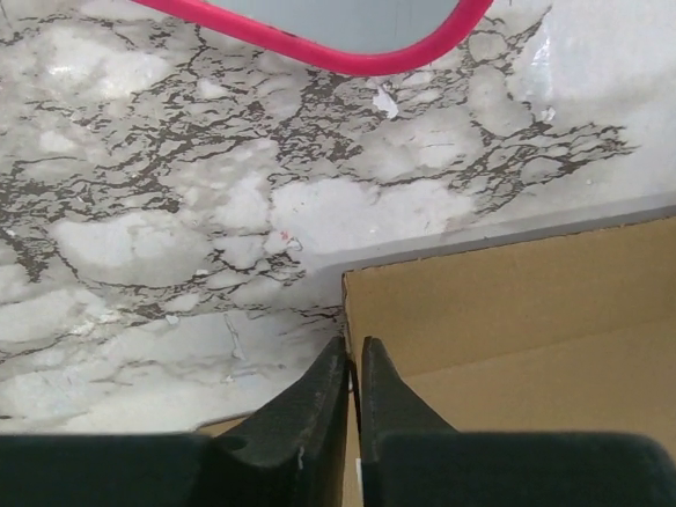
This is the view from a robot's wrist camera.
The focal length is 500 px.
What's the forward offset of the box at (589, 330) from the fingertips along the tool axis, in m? 0.030 meters
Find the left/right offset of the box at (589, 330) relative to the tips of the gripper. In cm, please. right: 8.9 centimeters
